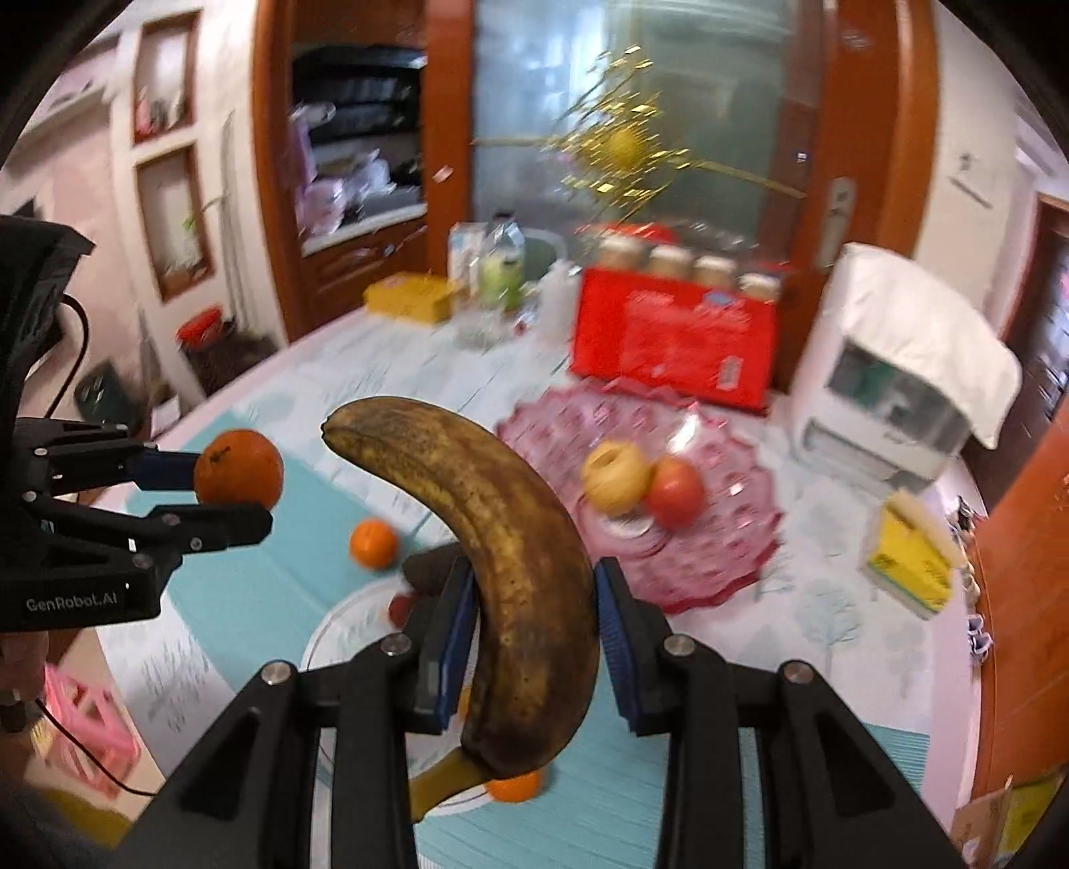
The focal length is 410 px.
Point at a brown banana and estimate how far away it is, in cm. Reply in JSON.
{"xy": [536, 665], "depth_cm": 9.2}
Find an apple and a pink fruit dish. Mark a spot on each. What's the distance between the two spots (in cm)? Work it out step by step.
Apple: pixel (673, 499), depth ≈ 34.9 cm
Pink fruit dish: pixel (699, 565), depth ≈ 32.1 cm
Difference across the image ≈ 5.7 cm
Depth difference = 34.9 − 32.1 = 2.8 cm
Straight-line distance = √(difference across the image² + depth difference²) = √(5.7² + 2.8²) = 6.4 cm
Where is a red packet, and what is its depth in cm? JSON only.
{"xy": [692, 339], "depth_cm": 48.7}
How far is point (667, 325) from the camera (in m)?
0.49
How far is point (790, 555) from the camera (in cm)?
36.1
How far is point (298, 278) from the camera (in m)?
1.14
